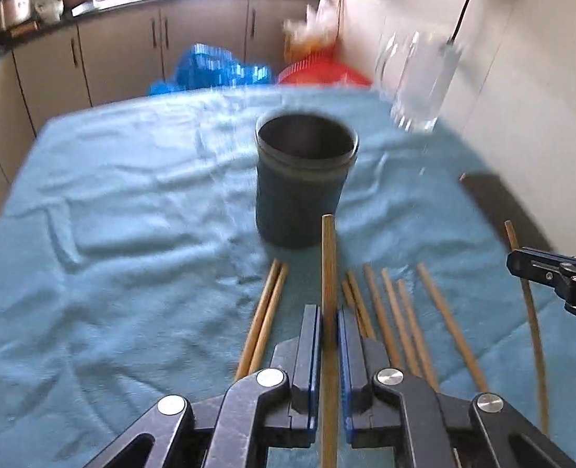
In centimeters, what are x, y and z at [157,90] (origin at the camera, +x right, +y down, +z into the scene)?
(-33.7, -35.3, 70.1)

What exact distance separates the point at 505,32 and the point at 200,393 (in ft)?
2.41

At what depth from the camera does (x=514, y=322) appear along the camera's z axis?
10.20 inches

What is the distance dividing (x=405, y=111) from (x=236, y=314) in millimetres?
412

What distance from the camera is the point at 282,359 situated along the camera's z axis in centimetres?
9.1

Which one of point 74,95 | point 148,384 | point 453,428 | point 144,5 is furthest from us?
point 74,95

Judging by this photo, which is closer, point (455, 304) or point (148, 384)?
point (148, 384)

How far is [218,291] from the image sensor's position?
266 millimetres

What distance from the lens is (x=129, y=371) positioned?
0.21m

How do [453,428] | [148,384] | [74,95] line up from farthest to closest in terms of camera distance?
[74,95] > [148,384] > [453,428]

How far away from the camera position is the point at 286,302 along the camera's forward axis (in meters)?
0.27

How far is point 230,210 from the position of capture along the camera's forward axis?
327 mm

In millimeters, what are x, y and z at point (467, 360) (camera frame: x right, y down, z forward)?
(152, 112, 232)

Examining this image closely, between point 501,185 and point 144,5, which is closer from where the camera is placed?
point 501,185

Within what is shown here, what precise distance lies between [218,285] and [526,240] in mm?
368

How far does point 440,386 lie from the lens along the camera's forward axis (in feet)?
0.72

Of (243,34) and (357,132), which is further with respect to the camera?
(243,34)

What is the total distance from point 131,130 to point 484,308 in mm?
500

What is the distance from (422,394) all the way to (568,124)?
1.859 feet

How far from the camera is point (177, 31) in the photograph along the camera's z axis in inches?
42.94

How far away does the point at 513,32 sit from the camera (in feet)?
1.34

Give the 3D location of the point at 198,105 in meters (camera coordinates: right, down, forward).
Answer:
(-0.146, -0.199, 0.466)

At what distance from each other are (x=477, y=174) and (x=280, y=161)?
1.085 feet
